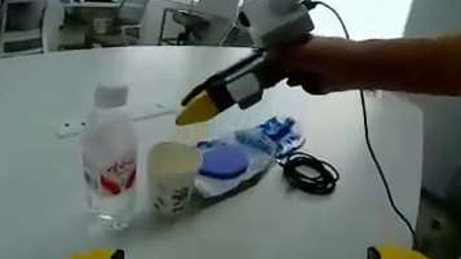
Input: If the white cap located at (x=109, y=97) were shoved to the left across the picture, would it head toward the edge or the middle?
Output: the edge
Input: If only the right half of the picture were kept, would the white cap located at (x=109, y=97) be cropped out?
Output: yes
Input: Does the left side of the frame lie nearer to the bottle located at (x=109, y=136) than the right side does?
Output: yes
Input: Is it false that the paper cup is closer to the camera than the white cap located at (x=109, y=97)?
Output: yes
